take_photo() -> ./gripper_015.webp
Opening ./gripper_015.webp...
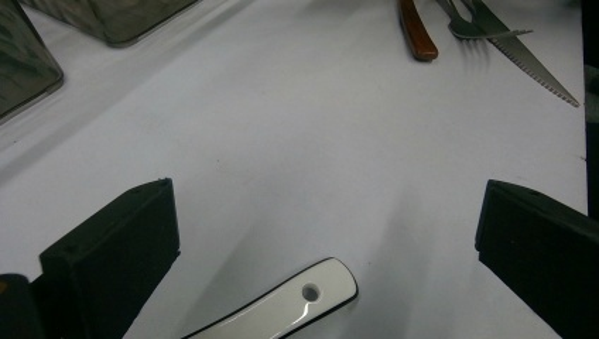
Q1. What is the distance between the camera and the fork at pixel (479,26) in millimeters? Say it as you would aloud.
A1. two hundred thirty-two millimetres

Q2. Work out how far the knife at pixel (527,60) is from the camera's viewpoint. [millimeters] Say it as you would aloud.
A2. two hundred seventeen millimetres

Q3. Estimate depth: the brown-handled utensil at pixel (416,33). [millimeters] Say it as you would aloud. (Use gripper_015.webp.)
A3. two hundred twelve millimetres

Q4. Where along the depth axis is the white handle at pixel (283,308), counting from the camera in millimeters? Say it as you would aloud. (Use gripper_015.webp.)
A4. one hundred millimetres

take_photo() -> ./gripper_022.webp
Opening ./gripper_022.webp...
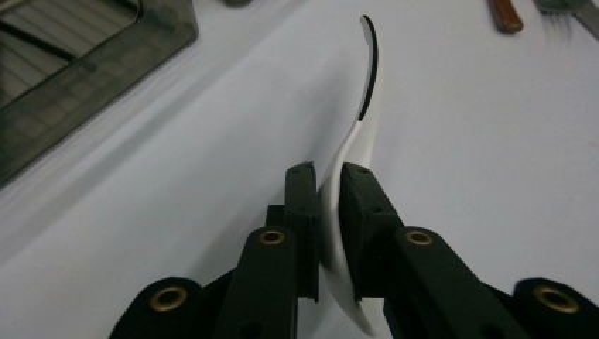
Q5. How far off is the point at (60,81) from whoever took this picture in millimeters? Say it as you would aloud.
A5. one hundred thirty-five millimetres

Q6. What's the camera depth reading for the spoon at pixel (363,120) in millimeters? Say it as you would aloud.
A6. one hundred twenty-seven millimetres

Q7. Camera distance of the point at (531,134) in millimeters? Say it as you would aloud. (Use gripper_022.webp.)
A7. one hundred eighty millimetres

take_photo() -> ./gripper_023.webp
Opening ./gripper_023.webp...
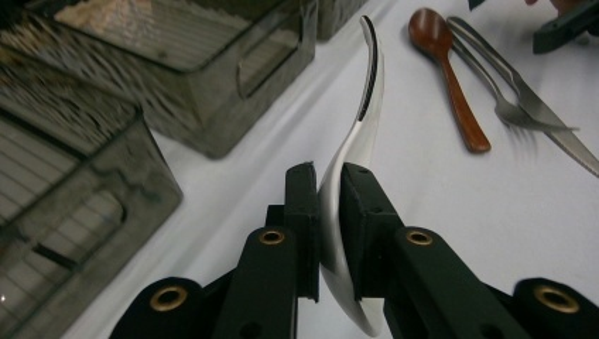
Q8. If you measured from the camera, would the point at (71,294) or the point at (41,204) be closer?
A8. the point at (41,204)

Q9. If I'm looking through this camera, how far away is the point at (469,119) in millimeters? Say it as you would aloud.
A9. two hundred forty-one millimetres

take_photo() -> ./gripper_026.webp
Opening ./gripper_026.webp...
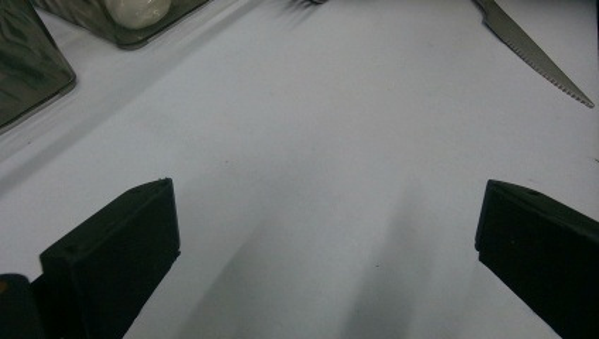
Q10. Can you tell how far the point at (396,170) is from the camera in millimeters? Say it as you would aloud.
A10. one hundred fifty-two millimetres

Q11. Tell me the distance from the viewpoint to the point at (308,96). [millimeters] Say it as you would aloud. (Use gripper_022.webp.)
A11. one hundred eighty millimetres

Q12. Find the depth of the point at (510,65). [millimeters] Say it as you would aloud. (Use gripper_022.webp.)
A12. two hundred five millimetres

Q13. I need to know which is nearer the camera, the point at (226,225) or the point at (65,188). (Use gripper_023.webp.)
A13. the point at (65,188)

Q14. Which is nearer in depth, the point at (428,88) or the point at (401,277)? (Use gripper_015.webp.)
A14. the point at (401,277)

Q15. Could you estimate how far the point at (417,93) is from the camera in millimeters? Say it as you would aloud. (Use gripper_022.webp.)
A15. one hundred eighty-seven millimetres

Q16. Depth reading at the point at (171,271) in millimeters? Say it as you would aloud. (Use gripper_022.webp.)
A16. one hundred thirty-one millimetres

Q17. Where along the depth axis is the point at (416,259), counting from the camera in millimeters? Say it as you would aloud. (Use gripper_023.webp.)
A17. sixty-two millimetres

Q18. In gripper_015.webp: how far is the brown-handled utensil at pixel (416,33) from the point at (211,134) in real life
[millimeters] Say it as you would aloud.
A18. one hundred fifty-eight millimetres

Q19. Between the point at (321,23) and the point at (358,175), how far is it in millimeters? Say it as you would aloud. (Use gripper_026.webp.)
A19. one hundred thirty-one millimetres

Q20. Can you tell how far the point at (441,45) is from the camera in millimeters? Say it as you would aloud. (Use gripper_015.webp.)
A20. two hundred twenty millimetres

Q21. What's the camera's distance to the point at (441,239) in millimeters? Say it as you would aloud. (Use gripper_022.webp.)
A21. sixty-nine millimetres

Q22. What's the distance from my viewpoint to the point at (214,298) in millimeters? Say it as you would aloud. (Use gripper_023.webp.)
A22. sixty-one millimetres

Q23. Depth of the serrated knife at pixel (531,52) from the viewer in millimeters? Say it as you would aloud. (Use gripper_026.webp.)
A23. two hundred seventeen millimetres

